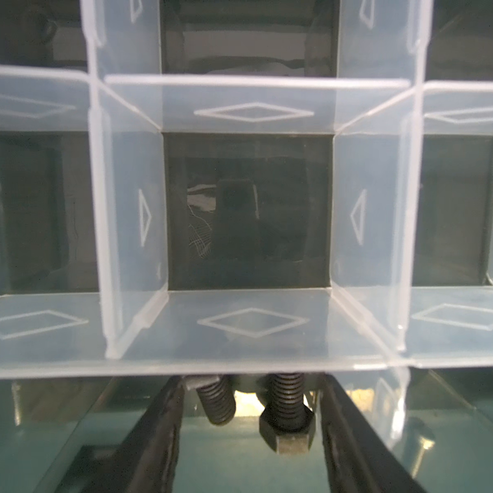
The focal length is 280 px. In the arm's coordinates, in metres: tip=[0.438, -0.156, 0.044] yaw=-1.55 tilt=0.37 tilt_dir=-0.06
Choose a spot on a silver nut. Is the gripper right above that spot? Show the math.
Silver nut: at (286, 442)
Going straight down, the gripper lands at: (245, 353)
Error right in the image: about 0.015 m
Error up in the image: about -0.025 m
Image right, in the arm's axes = (cos(yaw), sin(yaw)) = (cos(-1.55), sin(-1.55)) = (0.021, -1.000)
Image up, in the arm's axes = (-sin(yaw), cos(yaw)) = (1.000, 0.021)
Move = error right * image right + error up * image up = 0.015 * (0.021, -1.000) + (-0.025) * (1.000, 0.021) = (-0.025, -0.016) m
Target = tip + move = (0.438, -0.156) + (-0.025, -0.016) = (0.413, -0.172) m
Distance to move = sqrt((-0.025)^2 + (-0.016)^2) = 0.030 m
Lined up (within 0.02 m)? 0.030 >= 0.02, so no
